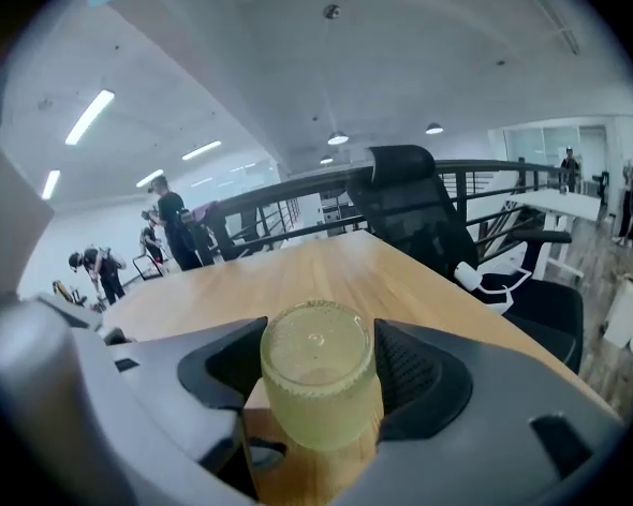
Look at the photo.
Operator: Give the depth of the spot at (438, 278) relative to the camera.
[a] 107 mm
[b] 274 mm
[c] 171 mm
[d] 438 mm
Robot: [b] 274 mm
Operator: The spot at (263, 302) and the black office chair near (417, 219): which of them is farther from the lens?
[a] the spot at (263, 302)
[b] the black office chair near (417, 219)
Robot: [b] the black office chair near (417, 219)
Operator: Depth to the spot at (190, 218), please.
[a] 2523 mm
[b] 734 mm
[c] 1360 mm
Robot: [b] 734 mm
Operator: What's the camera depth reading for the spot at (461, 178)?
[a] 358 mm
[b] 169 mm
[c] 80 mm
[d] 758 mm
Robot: [d] 758 mm
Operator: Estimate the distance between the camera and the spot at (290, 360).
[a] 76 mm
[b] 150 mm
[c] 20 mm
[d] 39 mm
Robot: [a] 76 mm
